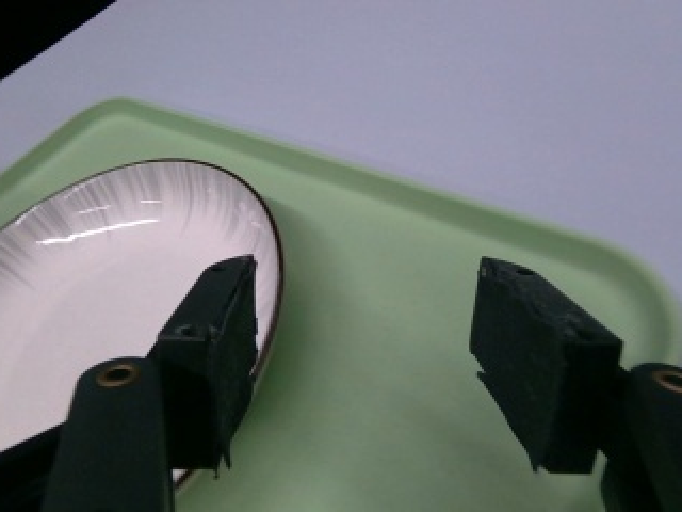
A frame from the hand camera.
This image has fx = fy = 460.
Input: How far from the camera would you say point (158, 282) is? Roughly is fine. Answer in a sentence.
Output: The z-distance from the camera to point (158, 282) is 22 centimeters.
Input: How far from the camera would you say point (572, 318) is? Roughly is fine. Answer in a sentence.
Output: The z-distance from the camera to point (572, 318) is 8 centimeters.
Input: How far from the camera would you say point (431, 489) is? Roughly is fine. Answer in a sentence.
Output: The z-distance from the camera to point (431, 489) is 14 centimeters.
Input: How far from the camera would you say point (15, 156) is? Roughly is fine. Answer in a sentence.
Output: The z-distance from the camera to point (15, 156) is 35 centimeters.
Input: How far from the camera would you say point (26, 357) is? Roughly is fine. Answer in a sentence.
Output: The z-distance from the camera to point (26, 357) is 21 centimeters.
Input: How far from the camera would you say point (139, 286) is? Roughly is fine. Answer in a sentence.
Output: The z-distance from the camera to point (139, 286) is 22 centimeters.
